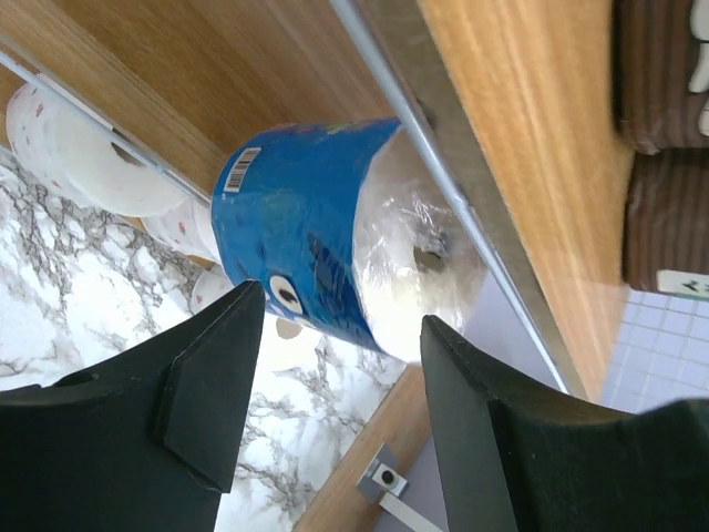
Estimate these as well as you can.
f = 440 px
<question>the spot at [178, 167] or the spot at [514, 511] nearer to camera</question>
<answer>spot at [514, 511]</answer>
<question>Which object, the spot at [211, 45] or the spot at [659, 70], has more distance to the camera?</question>
<answer>spot at [211, 45]</answer>
<question>distance camera the spot at [421, 55]
In centimeters, please. Number only.</question>
<answer>6.5</answer>
<question>Verify: the spot at [182, 47] has smaller depth from the camera than the spot at [26, 268]. Reply YES or NO.</question>
<answer>YES.</answer>
<question>Next, the distance between the spot at [211, 45] and the spot at [178, 167]. In centimeters, please. Number only.</question>
<answer>6.0</answer>
<question>How much is the distance from the spot at [514, 511] to the spot at [421, 55] (centimeters)? Number only.</question>
<answer>7.0</answer>
